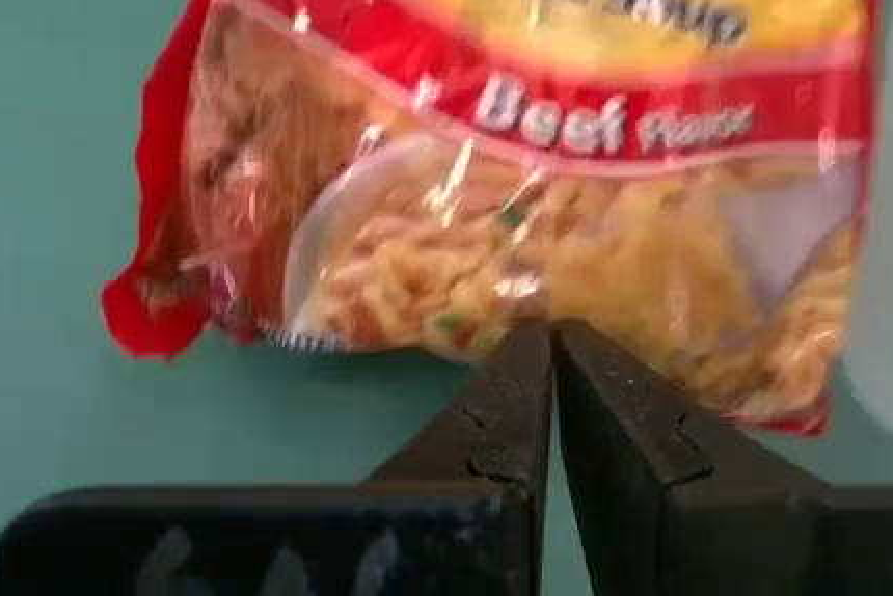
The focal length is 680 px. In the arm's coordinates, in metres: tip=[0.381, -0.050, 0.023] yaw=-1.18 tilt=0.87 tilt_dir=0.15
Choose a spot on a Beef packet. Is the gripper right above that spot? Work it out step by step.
Beef packet: at (507, 140)
Spot straight below the gripper: (514, 380)
Gap right in the picture ≈ -0.013 m
Gap up in the picture ≈ 0.026 m
Picture right, in the arm's axes = (cos(yaw), sin(yaw)) = (cos(-1.18), sin(-1.18)) = (0.381, -0.925)
Picture up, in the arm's axes = (-sin(yaw), cos(yaw)) = (0.925, 0.381)
Move = gap right × picture right + gap up × picture up = -0.013 × (0.381, -0.925) + 0.026 × (0.925, 0.381) = (0.019, 0.022) m
New position = tip + move = (0.381, -0.050) + (0.019, 0.022) = (0.400, -0.028) m
Length of the move = √(0.019² + 0.022²) = 0.029 m
Lined up (within 0.02 m)? 0.029 ≥ 0.02, so no
